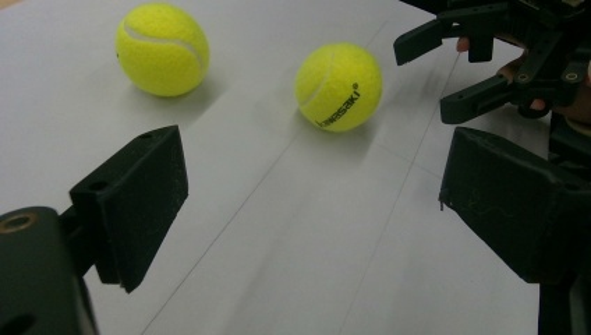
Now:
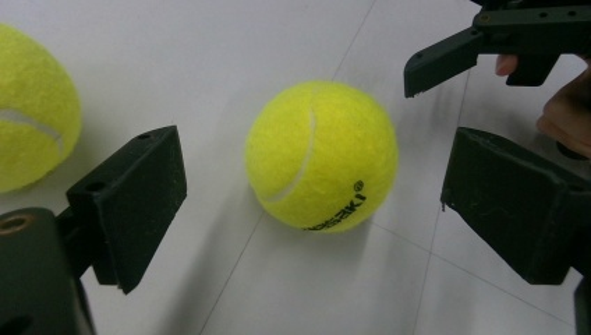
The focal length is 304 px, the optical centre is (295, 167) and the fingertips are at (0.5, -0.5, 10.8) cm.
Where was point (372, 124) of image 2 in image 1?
[364, 57]
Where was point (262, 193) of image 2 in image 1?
[303, 98]
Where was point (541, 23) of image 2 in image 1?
[475, 13]
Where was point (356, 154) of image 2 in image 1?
[354, 68]
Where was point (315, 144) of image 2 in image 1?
[332, 63]
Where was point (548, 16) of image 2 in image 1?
[478, 10]
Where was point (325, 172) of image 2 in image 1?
[337, 76]
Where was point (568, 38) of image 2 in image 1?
[494, 22]
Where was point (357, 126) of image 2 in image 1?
[355, 56]
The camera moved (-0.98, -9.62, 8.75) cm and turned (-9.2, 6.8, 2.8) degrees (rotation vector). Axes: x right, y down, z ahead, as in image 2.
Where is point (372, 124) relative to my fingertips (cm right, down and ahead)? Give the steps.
Match in image 1: (364, 57)
Lens distortion: small
Without the rotation = (364, 57) rotated by (9.2, -6.8, -2.8) degrees = (324, -2)
Shift in y = -2 - 124 = -126 px
Pixels from centre = -2 - 167 = -169 px
Depth = (focal length * move down - pixels from centre * move ahead) / shift = (304 * (-9.62) - (-169) * 8.75) / (-126) = (-2924.48 - (-1478.75)) / (-126) = -1445.73 / (-126) = 11.5 cm
Right of the camera = (x - centre x) * depth / focal length = (372 - 295) * 11.5 / 304 = 2.9 cm
Down from the camera = (y - centre y) * depth / focal length = (124 - 167) * 11.5 / 304 = -1.6 cm
From the fingertips = (right, down, depth) - fingertips = (2.9, -1.6, 11.5) - (0.5, -0.5, 10.8) = (2.4, -1.1, 0.7) cm
Would the fingertips close on that exact spot? maybe
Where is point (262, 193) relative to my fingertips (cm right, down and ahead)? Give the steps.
Match in image 1: (303, 98)
Lens distortion: small
Without the rotation = (303, 98) rotated by (9.2, -6.8, -2.8) degrees = (261, 44)
Shift in y = 44 - 193 = -149 px
Pixels from centre = 44 - 167 = -123 px
Depth = (focal length * move down - pixels from centre * move ahead) / shift = (304 * (-9.62) - (-123) * 8.75) / (-149) = (-2924.48 - (-1076.25)) / (-149) = -1848.23 / (-149) = 12.4 cm
Right of the camera = (x - centre x) * depth / focal length = (262 - 295) * 12.4 / 304 = -1.3 cm
Down from the camera = (y - centre y) * depth / focal length = (193 - 167) * 12.4 / 304 = 1.1 cm
From the fingertips = (right, down, depth) - fingertips = (-1.3, 1.1, 12.4) - (0.5, -0.5, 10.8) = (-1.8, 1.6, 1.6) cm
Would the fingertips close on that exact spot? no
